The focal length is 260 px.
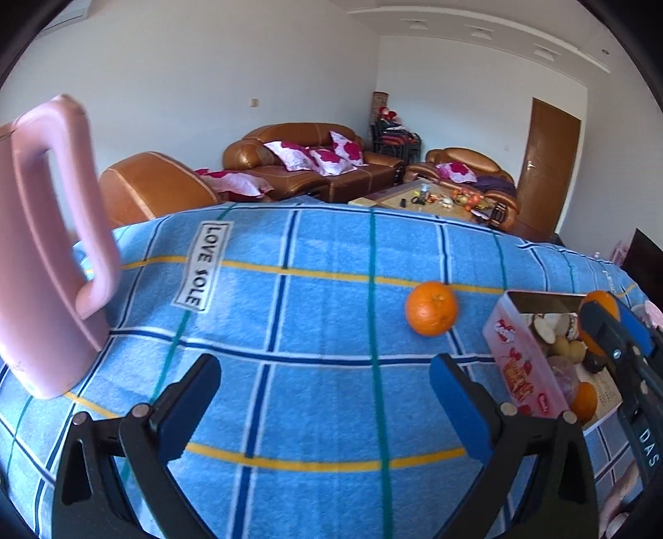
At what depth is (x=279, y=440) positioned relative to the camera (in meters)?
0.129

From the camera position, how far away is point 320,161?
2.154 metres

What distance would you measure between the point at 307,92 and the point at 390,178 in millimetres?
1503

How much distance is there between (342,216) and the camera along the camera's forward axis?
0.252m

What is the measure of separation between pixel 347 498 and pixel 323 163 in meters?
2.395

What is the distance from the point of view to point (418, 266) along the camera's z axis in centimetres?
23.5

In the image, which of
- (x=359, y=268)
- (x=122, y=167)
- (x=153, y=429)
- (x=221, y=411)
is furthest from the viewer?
(x=122, y=167)

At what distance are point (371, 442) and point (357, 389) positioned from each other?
41 mm

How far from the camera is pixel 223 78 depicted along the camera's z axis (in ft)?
5.247

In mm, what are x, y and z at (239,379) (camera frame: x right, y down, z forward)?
(-58, 67, 159)

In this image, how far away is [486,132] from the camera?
2.795 m

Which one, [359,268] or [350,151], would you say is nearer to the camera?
[359,268]

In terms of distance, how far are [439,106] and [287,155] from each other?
2.965 meters

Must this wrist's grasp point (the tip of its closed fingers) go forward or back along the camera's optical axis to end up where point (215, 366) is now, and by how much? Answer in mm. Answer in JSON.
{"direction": "back", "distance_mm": 32}

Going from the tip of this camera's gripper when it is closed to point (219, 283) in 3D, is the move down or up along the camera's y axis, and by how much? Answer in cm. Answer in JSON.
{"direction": "up", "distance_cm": 3.5}

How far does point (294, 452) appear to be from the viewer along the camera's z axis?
12.4 centimetres

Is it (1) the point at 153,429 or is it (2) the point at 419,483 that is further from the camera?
(2) the point at 419,483

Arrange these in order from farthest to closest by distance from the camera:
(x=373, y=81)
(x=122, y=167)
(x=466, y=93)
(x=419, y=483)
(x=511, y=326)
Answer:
1. (x=373, y=81)
2. (x=466, y=93)
3. (x=122, y=167)
4. (x=511, y=326)
5. (x=419, y=483)

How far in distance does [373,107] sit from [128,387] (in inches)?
184.30

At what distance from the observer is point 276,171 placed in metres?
1.856

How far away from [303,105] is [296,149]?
3.599 feet

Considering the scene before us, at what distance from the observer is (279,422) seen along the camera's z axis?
0.139m

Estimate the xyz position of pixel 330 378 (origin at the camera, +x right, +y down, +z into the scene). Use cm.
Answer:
(0.4, 6.7, 16.9)

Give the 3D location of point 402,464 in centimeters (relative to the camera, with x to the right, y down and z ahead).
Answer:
(4.7, 10.8, 11.8)

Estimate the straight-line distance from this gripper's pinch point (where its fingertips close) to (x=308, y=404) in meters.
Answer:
0.050

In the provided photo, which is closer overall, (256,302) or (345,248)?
(256,302)

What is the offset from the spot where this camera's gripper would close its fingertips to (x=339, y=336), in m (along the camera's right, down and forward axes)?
(0.013, 0.007, 0.069)
